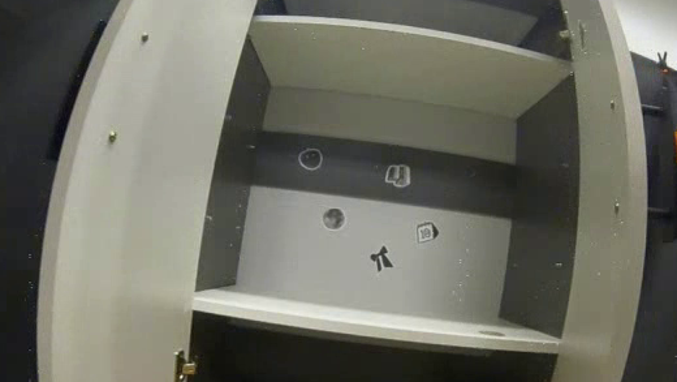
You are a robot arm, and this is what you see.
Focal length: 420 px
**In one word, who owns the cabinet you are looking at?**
Unknown

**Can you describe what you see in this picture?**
I see an open, pale cabinet with shelves, and a few small sticker-like shapes, including a dark bow shape, against its back panel.

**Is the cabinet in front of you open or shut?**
It is open.

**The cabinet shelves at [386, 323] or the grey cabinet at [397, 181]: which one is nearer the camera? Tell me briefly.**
The cabinet shelves, by the look of it.

